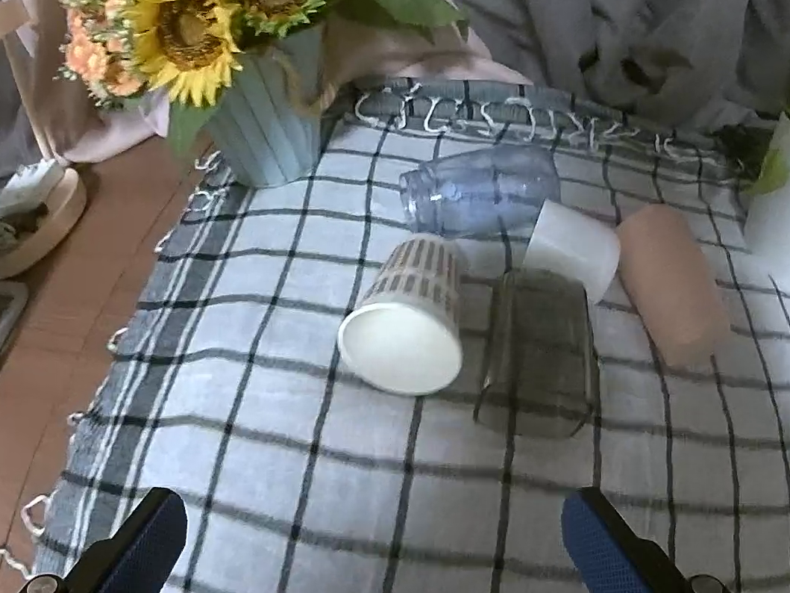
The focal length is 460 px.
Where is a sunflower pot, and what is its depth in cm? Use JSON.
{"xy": [265, 128], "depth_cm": 37.0}
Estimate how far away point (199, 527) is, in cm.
26.4
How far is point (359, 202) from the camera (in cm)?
41.4
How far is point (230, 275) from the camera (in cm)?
37.5
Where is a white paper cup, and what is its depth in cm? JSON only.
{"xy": [401, 340], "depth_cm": 26.9}
